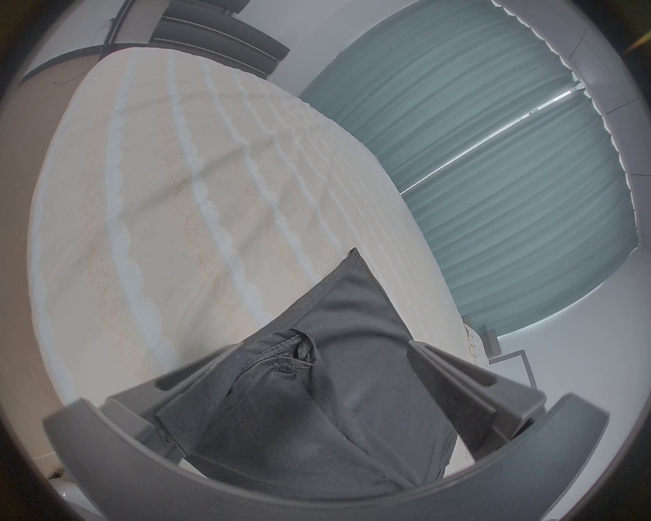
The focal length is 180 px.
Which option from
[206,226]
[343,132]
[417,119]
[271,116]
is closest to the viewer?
[206,226]

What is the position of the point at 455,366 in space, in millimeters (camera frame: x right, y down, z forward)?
(57, 46, 58)

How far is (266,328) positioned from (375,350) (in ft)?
0.488

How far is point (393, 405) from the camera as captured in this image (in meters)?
0.187

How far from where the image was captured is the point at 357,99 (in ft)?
4.393

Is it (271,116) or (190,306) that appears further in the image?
(271,116)

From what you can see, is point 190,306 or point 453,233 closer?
point 190,306

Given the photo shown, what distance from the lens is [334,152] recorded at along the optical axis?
0.460m

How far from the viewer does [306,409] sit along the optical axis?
114mm

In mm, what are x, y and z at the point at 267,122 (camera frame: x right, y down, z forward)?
(-107, -256, 266)

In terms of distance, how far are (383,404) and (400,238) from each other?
0.481m

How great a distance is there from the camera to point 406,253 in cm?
53.2

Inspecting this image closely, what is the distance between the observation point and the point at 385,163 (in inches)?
56.72

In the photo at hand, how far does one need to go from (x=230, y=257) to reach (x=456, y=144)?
1.748 metres

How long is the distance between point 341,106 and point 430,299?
6.397ft

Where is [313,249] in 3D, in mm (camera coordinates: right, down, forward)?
(-15, -13, 215)

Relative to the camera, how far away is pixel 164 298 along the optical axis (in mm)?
88

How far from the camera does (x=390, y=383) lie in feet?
0.658

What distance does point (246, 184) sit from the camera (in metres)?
0.178

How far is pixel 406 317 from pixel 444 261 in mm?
1409

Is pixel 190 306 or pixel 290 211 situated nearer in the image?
pixel 190 306

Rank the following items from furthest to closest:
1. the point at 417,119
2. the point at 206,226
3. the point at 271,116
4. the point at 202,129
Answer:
the point at 417,119 > the point at 271,116 > the point at 202,129 > the point at 206,226

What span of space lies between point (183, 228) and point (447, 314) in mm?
923
